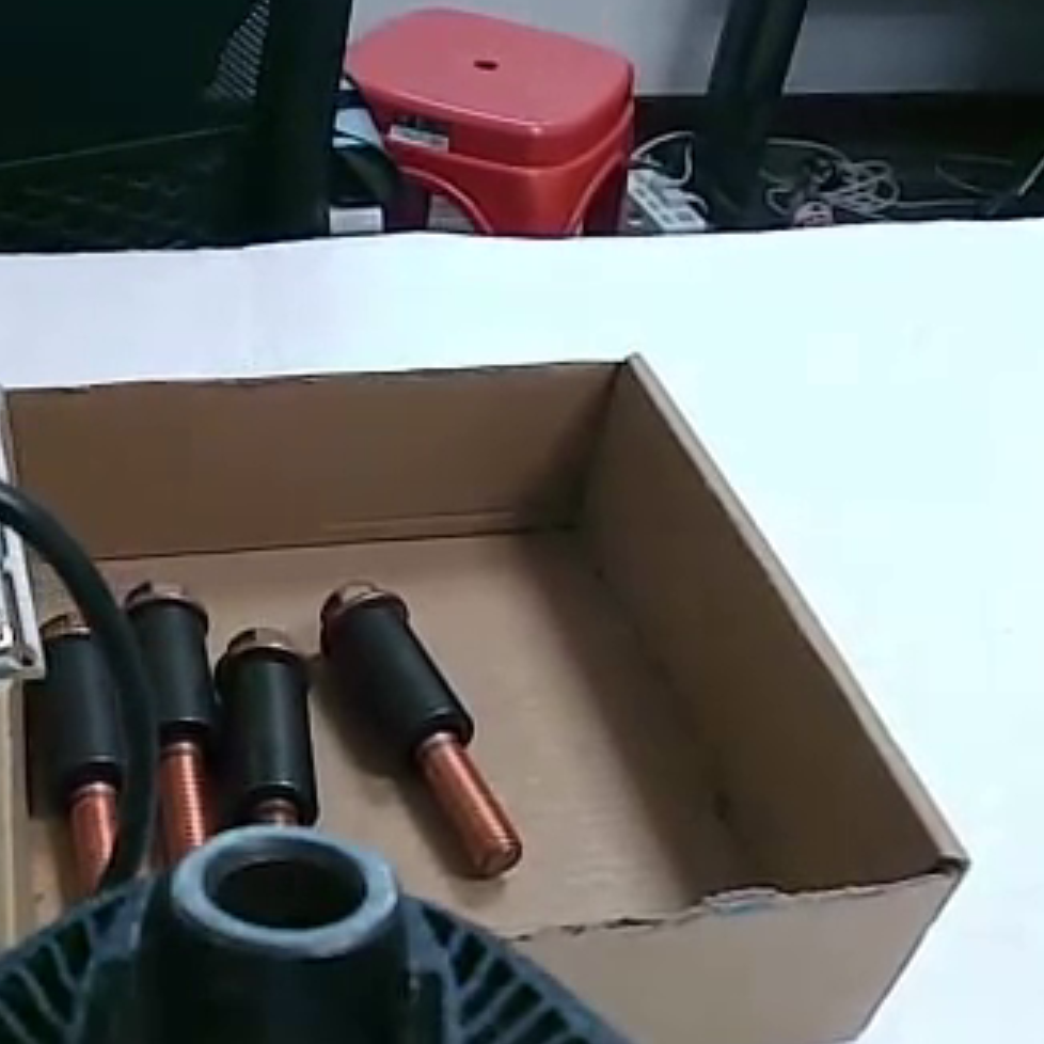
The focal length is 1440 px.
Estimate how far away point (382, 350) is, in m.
0.420
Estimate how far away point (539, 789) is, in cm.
29.7
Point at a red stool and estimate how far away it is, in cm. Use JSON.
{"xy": [504, 116], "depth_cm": 131.1}
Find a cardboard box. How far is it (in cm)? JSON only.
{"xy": [497, 497], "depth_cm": 34.6}
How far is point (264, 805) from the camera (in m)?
0.271
